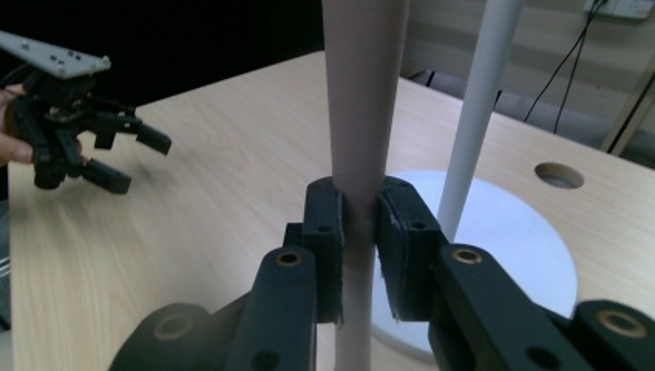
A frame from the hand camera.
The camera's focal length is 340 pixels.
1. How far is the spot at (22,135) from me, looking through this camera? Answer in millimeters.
314
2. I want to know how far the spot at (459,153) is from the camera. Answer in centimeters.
23.5
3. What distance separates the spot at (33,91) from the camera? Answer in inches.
12.4
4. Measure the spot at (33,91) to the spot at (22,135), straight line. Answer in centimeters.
4.2
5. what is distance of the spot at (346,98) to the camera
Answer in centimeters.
7.7
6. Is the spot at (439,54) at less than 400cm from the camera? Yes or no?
Yes
